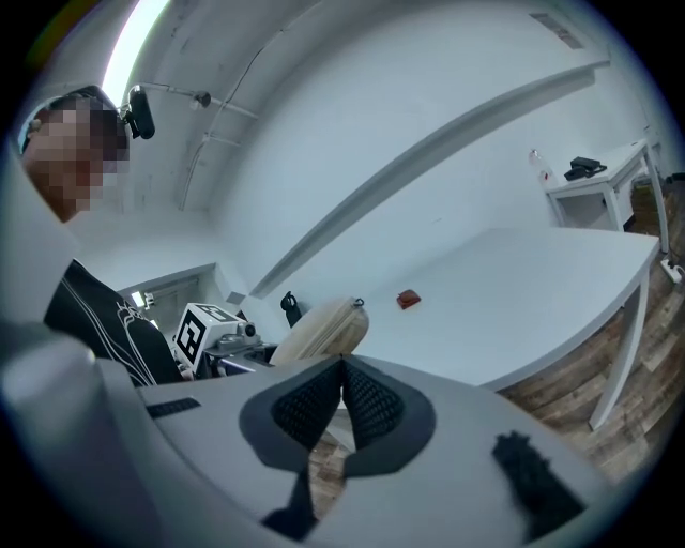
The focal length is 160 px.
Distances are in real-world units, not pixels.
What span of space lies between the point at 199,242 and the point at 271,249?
4.017ft

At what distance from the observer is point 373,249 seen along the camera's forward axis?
4.150ft

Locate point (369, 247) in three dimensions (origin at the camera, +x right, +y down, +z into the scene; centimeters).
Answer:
(21.1, -18.7, 127.0)

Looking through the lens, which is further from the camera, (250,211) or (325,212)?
(250,211)

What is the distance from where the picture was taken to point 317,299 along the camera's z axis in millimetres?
1625

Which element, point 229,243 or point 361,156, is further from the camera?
point 229,243

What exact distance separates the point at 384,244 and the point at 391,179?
1.617 feet

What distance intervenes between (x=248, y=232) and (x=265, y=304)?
953 mm

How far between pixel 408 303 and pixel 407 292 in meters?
0.097

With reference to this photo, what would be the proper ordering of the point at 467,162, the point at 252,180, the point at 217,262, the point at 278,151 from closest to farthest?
the point at 467,162 → the point at 278,151 → the point at 252,180 → the point at 217,262

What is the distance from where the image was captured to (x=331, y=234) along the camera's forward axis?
1388 millimetres

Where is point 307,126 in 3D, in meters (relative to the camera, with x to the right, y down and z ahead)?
(-0.302, -1.227, 1.089)

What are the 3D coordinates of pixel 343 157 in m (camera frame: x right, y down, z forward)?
(-0.002, -0.834, 1.048)

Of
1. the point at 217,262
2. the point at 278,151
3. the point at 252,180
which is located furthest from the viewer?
the point at 217,262

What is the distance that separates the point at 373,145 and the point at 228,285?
2.151 metres

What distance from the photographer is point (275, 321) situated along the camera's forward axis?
1.990 metres

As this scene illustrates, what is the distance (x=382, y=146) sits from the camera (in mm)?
917

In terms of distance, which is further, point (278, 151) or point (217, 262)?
point (217, 262)

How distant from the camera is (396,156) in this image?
898 millimetres

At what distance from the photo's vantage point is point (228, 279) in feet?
6.012

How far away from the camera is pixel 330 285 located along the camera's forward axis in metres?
1.518

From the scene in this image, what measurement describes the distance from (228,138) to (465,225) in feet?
8.188

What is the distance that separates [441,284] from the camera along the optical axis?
0.638 m
